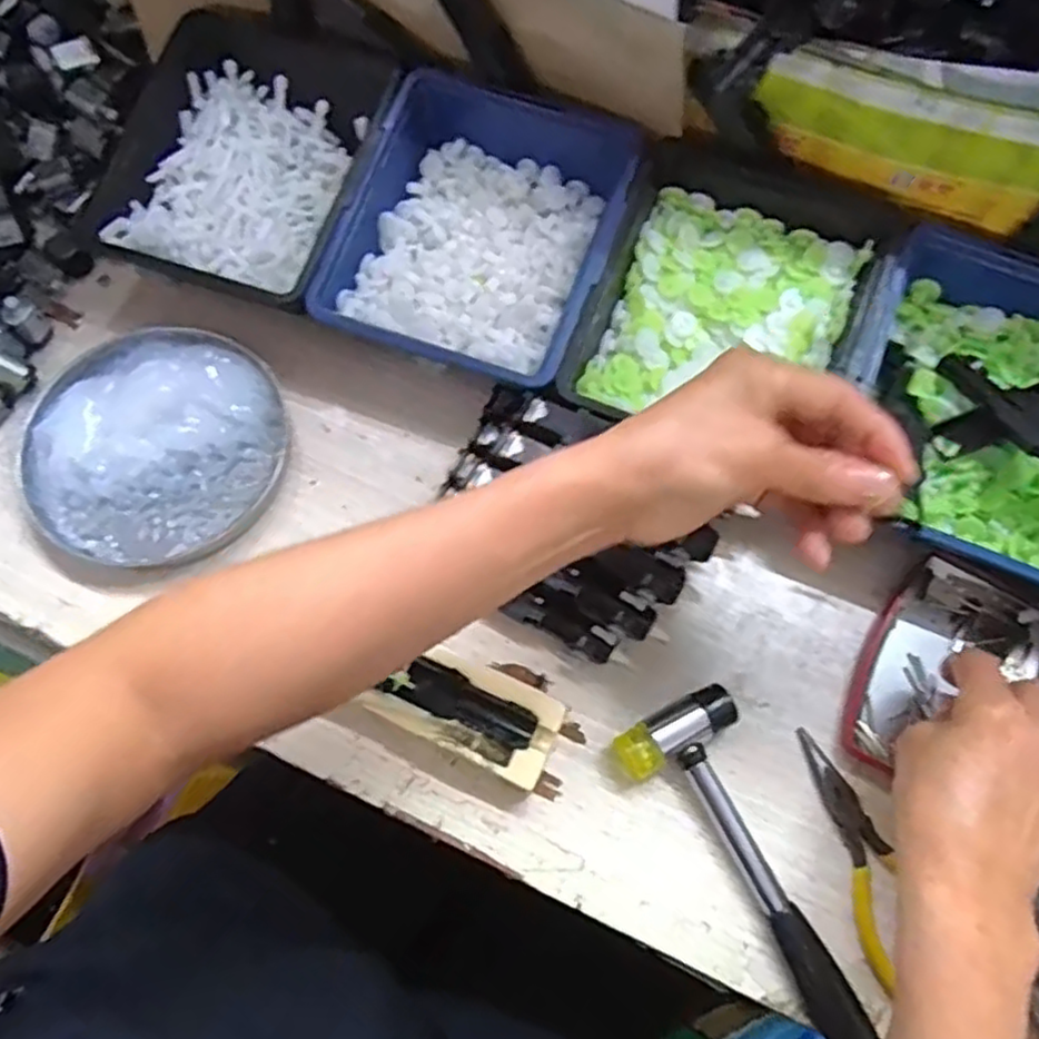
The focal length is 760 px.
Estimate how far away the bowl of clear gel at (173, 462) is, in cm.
43.2
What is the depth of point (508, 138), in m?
0.416
